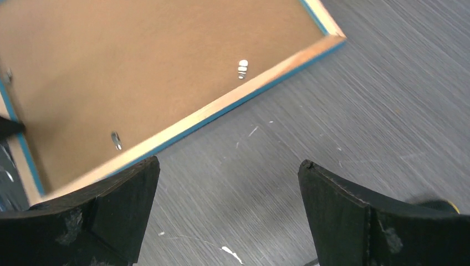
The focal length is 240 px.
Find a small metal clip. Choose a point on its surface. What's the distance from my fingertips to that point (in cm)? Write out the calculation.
Where the fingertips would meet: pixel (227, 165), depth: about 14.9 cm
Small metal clip: pixel (244, 63), depth: about 30.6 cm
Ahead = object depth - fingertip depth = 30.6 - 14.9 = 15.7 cm
Right of the fingertips: about 1.8 cm
Down from the fingertips: about -11.1 cm
Total distance = sqrt(ahead^2 + right^2 + down^2) = sqrt(15.7^2 + 1.8^2 + (-11.1)^2) = 19.3 cm
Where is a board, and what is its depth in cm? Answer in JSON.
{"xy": [123, 66], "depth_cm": 32.4}
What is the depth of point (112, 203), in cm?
9.5
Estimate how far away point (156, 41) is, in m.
0.32
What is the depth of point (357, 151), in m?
0.28
